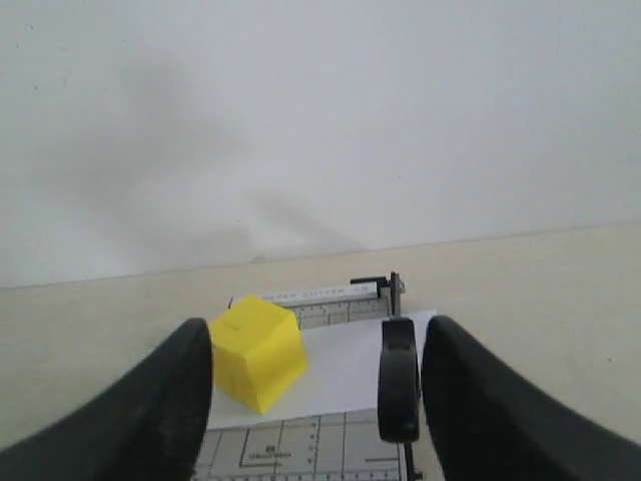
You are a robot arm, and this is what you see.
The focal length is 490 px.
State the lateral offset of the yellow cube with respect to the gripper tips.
Estimate: 1.8 inches to the left.

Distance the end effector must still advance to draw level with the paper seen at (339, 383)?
About 9.6 inches, forward only.

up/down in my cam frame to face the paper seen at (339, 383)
Shift down, then it points at the paper seen at (339, 383).

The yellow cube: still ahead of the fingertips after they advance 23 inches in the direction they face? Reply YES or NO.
NO

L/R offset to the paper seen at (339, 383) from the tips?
Something like 0.8 inches to the right.

